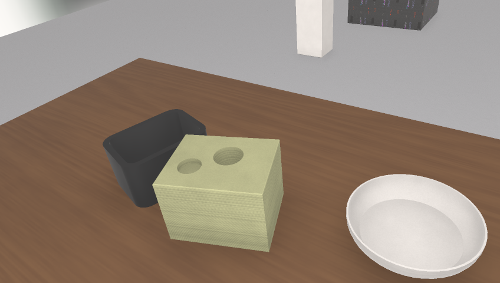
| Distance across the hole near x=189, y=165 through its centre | 1.7 centimeters |
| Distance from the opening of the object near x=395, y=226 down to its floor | 1.6 centimeters |
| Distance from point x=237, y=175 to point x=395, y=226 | 11.3 centimeters |
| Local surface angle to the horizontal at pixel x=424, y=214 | 0° |
